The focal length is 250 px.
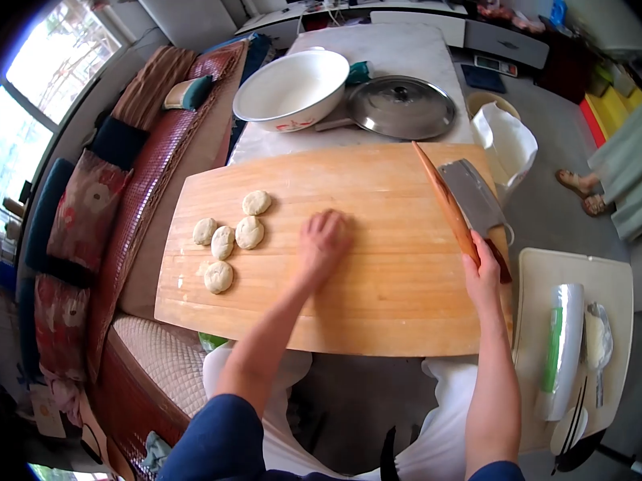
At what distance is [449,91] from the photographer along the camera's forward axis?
60.2 centimetres

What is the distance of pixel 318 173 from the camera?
60.4cm

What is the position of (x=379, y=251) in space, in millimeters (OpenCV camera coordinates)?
(117, 22, 488)

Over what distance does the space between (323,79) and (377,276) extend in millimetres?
646

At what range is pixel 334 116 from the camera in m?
0.65

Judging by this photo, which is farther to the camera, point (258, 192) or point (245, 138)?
point (245, 138)

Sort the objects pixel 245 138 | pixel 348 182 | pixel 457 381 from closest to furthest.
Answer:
1. pixel 457 381
2. pixel 348 182
3. pixel 245 138

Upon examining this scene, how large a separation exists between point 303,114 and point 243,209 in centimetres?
30.5

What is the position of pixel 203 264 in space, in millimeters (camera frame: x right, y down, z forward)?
(-321, 61, 618)

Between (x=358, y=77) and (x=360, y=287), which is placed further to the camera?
(x=358, y=77)

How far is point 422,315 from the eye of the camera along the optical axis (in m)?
0.42

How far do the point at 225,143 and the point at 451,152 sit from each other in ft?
3.52

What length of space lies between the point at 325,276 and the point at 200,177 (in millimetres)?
575

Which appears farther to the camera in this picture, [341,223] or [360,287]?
[341,223]

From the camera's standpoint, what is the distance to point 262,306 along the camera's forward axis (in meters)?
0.53

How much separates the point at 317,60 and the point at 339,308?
0.75 metres

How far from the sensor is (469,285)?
0.34 m

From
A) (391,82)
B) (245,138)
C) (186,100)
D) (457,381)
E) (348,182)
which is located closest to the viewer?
(457,381)

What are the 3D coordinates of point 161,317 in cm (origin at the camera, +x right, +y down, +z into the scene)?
(-48.5, 22.2, 60.5)

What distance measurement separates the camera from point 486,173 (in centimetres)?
47.2

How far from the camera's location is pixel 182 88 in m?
1.08

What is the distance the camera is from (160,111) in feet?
3.96

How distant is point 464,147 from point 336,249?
0.41 metres
